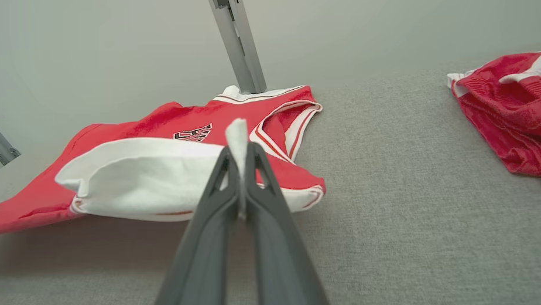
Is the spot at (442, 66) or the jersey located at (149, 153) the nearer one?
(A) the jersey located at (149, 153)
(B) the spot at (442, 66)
(A) the jersey located at (149, 153)
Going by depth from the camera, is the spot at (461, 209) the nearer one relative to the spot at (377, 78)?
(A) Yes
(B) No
(A) Yes
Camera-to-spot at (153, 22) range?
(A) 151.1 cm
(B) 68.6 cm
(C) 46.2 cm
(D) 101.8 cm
(B) 68.6 cm
